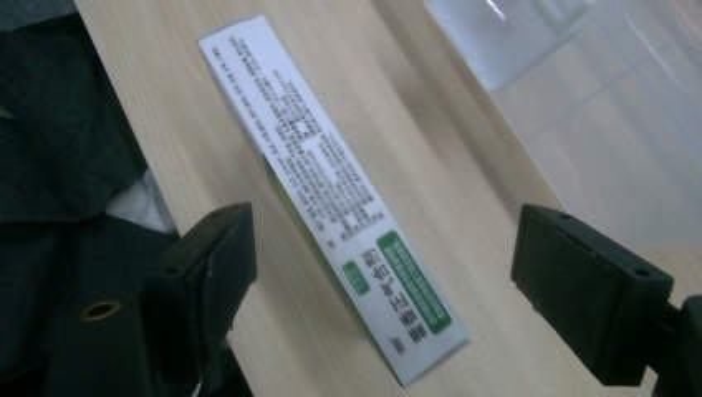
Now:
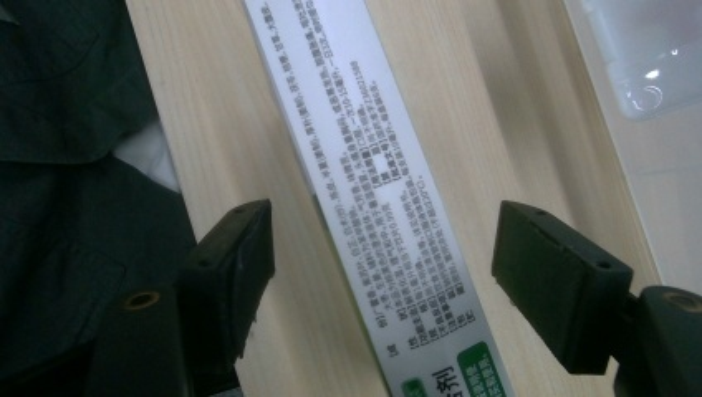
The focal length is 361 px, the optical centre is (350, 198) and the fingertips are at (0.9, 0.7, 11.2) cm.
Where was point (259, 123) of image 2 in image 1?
[226, 151]
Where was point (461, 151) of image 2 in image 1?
[389, 147]
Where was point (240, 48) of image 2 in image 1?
[204, 100]
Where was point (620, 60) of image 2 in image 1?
[473, 54]
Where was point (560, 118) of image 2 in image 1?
[462, 111]
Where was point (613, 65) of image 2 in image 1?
[470, 58]
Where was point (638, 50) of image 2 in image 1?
[484, 48]
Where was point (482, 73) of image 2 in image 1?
[394, 87]
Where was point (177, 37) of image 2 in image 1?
[154, 100]
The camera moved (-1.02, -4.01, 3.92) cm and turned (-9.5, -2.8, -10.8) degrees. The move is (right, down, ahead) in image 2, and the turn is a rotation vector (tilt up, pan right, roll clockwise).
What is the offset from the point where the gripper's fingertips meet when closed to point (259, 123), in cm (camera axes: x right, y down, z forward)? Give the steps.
Same point in image 1: (226, 151)
Lens distortion: small
Without the rotation = (226, 151) rotated by (9.5, 2.8, 10.8) degrees = (258, 68)
Parallax in y = 68 - 123 = -55 px
Pixels from centre = 68 - 198 = -130 px
Depth = (focal length · move down - pixels from centre · move ahead) / parallax = (361 · (-4.01) - (-130) · 3.92) / (-55) = (-1447.61 - (-509.6)) / (-55) = -938.01 / (-55) = 17.1 cm
Right of the camera = (x - centre x) · depth / focal length = (259 - 350) · 17.1 / 361 = -4.3 cm
Down from the camera = (y - centre y) · depth / focal length = (123 - 198) · 17.1 / 361 = -3.6 cm
Offset = (right, down, depth) - fingertips = (-4.3, -3.6, 17.1) - (0.9, 0.7, 11.2) = (-5.2, -4.3, 5.9) cm
If I closed now, would that point be between the fingertips? no
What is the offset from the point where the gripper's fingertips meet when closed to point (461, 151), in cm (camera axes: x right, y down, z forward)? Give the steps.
Same point in image 1: (389, 147)
Lens distortion: small
Without the rotation = (389, 147) rotated by (9.5, 2.8, 10.8) degrees = (424, 94)
Parallax in y = 94 - 151 = -57 px
Pixels from centre = 94 - 198 = -104 px
Depth = (focal length · move down - pixels from centre · move ahead) / parallax = (361 · (-4.01) - (-104) · 3.92) / (-57) = (-1447.61 - (-407.68)) / (-57) = -1039.93 / (-57) = 18.2 cm
Right of the camera = (x - centre x) · depth / focal length = (461 - 350) · 18.2 / 361 = 5.6 cm
Down from the camera = (y - centre y) · depth / focal length = (151 - 198) · 18.2 / 361 = -2.4 cm
Offset = (right, down, depth) - fingertips = (5.6, -2.4, 18.2) - (0.9, 0.7, 11.2) = (4.7, -3.1, 7.0) cm
If I closed now, would that point be between the fingertips? no
